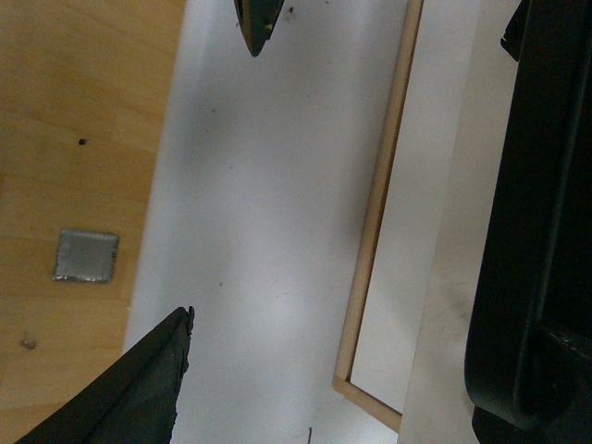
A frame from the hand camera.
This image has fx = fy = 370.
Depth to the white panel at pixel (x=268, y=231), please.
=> 258mm
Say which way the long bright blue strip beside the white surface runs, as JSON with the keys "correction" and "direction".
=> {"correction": "The long strip is light brown, not bright blue", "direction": "roughly top to bottom, slanting slightly left towards the bottom"}
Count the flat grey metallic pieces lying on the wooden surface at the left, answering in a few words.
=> Just one
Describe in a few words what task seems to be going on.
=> Unclear; perhaps reaching over a white surface
